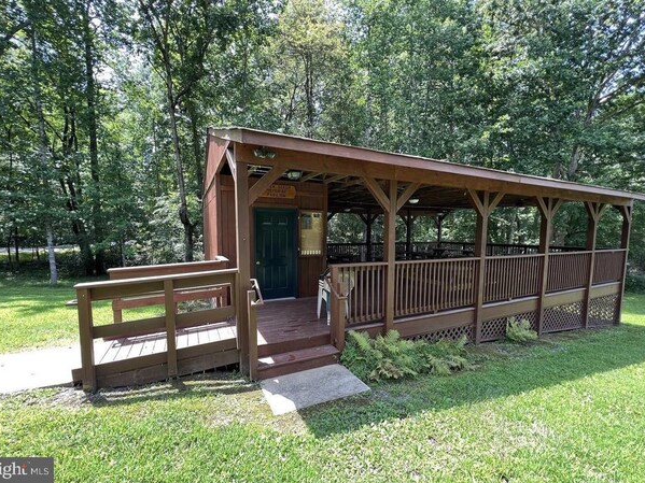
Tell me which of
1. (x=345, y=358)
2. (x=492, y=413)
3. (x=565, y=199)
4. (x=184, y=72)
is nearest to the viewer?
(x=492, y=413)

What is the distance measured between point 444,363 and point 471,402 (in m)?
0.86

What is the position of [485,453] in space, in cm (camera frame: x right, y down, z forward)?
(144, 189, 267)

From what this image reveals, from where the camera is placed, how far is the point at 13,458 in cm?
233

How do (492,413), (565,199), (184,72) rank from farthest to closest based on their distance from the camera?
1. (184,72)
2. (565,199)
3. (492,413)

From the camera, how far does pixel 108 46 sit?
13.1 meters

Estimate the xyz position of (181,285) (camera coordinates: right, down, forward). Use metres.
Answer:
(-1.70, 0.53, 3.58)

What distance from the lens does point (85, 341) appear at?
3.17 metres

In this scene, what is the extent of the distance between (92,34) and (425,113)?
47.8ft

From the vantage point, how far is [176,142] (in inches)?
437

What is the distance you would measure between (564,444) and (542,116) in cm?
1251

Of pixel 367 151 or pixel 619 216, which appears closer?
pixel 367 151

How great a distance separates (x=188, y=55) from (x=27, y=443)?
43.4ft

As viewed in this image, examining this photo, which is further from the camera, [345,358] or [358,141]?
[358,141]

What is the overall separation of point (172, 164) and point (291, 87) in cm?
725

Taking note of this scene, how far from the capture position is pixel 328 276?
4657 mm

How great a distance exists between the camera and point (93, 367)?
3.24 meters

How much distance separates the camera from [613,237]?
15.2m

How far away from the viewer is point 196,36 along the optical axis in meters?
11.5

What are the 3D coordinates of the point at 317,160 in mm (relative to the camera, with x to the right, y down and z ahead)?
(-77, -1088, 4023)

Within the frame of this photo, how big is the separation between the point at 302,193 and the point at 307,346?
3272 mm

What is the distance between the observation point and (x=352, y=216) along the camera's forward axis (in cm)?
1699

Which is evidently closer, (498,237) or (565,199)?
(565,199)
